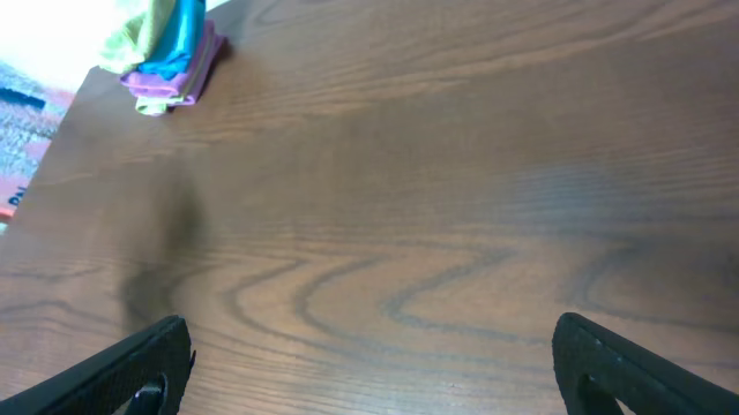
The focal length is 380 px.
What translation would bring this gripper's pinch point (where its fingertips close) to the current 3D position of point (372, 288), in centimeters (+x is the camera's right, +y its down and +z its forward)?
(0.6, 3.8, 23.6)

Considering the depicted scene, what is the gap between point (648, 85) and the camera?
289 millimetres

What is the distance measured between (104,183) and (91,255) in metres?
0.140

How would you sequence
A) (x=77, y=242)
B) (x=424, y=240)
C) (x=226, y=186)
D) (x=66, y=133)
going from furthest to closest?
(x=66, y=133) > (x=77, y=242) > (x=226, y=186) > (x=424, y=240)

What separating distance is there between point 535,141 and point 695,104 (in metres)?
0.108

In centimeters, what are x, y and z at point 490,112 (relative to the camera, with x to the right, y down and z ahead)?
(11.5, -8.7, 34.6)

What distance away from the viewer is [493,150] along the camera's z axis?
1.079 feet

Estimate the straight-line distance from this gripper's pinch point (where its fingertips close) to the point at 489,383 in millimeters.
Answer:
207

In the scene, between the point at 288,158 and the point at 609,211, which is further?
the point at 288,158

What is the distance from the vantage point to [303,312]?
35.4 cm

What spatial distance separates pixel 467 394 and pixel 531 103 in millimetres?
246

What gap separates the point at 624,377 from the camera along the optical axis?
0.219ft

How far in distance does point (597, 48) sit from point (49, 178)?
978 mm

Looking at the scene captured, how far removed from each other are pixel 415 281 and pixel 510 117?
0.170 metres

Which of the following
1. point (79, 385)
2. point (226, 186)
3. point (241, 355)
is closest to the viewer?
point (79, 385)

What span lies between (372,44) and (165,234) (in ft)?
1.213

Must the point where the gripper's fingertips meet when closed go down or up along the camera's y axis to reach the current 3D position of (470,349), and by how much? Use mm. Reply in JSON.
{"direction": "down", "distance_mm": 71}

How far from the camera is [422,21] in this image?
17.21 inches

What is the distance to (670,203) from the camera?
252 millimetres

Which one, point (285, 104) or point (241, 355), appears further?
point (285, 104)

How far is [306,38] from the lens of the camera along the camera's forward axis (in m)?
0.533

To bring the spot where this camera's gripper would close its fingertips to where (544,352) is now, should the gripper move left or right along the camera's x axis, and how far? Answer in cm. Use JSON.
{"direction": "right", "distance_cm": 12.1}

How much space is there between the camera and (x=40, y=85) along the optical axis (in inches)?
41.55

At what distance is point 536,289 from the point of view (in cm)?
27.0

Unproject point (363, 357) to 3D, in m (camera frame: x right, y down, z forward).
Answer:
(-0.002, 0.126, 0.310)

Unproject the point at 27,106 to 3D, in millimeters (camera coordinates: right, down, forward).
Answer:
(-945, -277, 1034)

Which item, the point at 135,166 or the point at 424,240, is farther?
the point at 135,166
